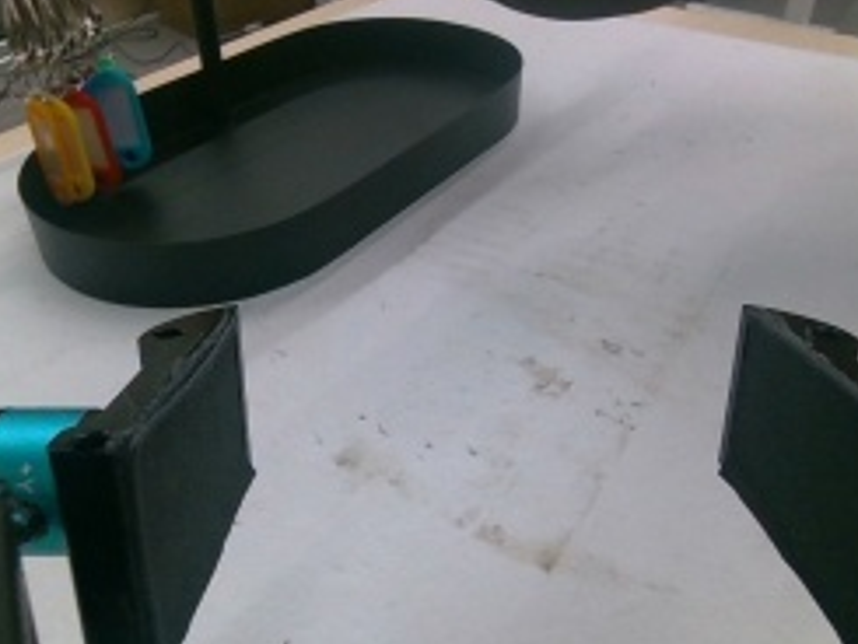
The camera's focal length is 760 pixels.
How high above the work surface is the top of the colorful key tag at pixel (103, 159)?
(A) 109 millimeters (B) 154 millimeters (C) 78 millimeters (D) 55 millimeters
D
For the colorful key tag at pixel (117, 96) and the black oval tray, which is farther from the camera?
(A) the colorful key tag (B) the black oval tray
B
